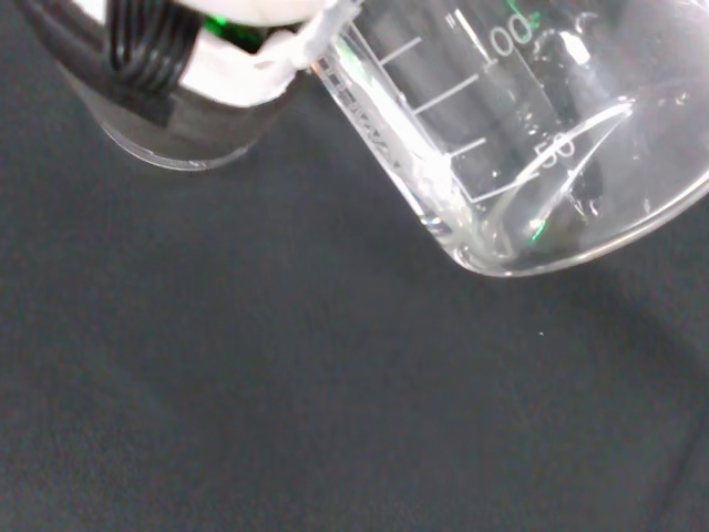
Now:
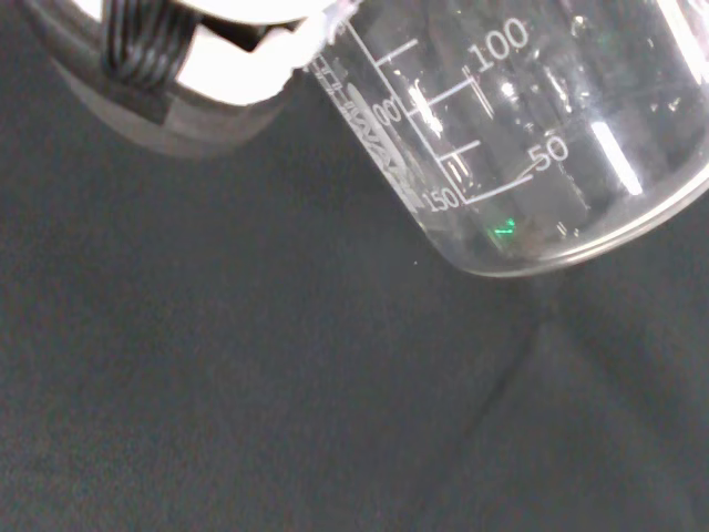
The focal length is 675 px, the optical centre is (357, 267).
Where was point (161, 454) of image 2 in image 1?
out of view
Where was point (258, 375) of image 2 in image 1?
[371, 473]
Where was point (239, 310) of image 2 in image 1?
[340, 399]
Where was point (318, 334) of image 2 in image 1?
[435, 420]
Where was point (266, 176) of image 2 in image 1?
[351, 252]
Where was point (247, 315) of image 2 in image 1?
[350, 404]
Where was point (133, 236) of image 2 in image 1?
[218, 328]
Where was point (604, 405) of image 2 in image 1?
out of view
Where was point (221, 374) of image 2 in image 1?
[328, 474]
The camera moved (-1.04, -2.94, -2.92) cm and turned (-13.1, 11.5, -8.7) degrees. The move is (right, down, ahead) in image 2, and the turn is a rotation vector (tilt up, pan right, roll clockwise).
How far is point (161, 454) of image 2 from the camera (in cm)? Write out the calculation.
Match in image 1: out of view, so can't triangulate
Depth by eye ≈ 24.8 cm
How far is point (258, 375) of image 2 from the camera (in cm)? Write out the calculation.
Match in image 1: (371, 473)
Lens distortion: small
Without the rotation = (371, 473) rotated by (13.1, -11.5, 8.7) degrees = (217, 305)
Shift in y = 305 − 375 = -70 px
Pixels from centre = 305 − 267 = 38 px
Depth = (focal length × move down − pixels from centre × move ahead) / shift = (675 × (-2.94) − 38 × (-2.92)) / (-70) = (-1984.5 − (-110.96)) / (-70) = -1873.54 / (-70) = 26.8 cm
